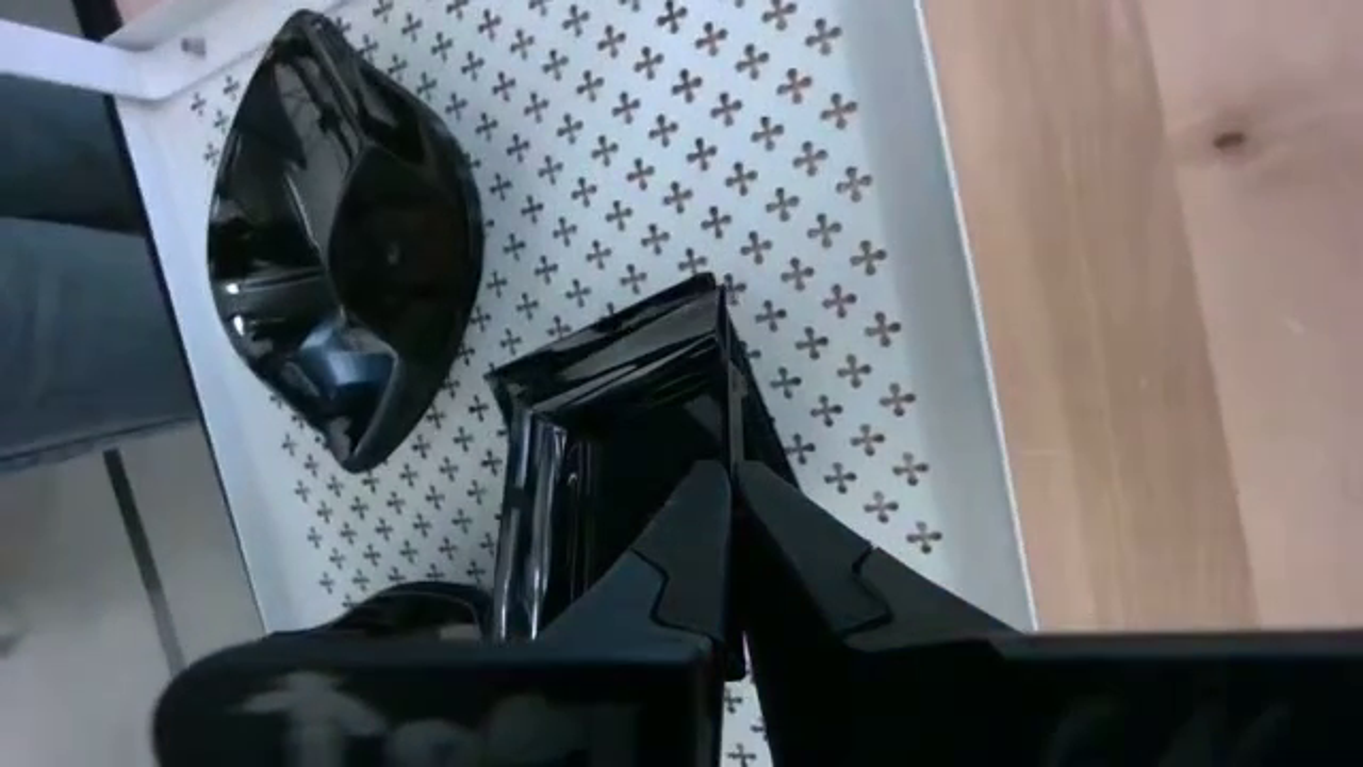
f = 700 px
The square plate @ (x=618, y=461), as compared with the rounded wavy-edged plate @ (x=341, y=269), is found further to the right in the image.
Looking at the image, the square plate @ (x=618, y=461) is positioned relative to the rounded wavy-edged plate @ (x=341, y=269) in this vertical direction: down.
